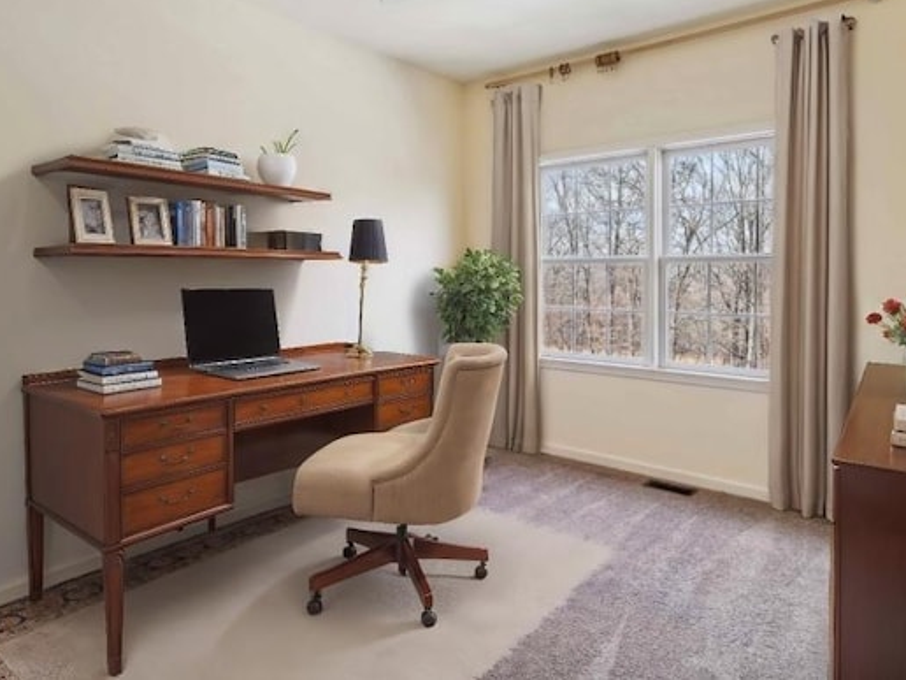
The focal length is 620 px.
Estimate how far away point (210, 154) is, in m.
2.660
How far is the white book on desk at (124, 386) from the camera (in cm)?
219.6
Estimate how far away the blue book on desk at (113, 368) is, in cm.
220.2
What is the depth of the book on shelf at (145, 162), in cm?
245.1
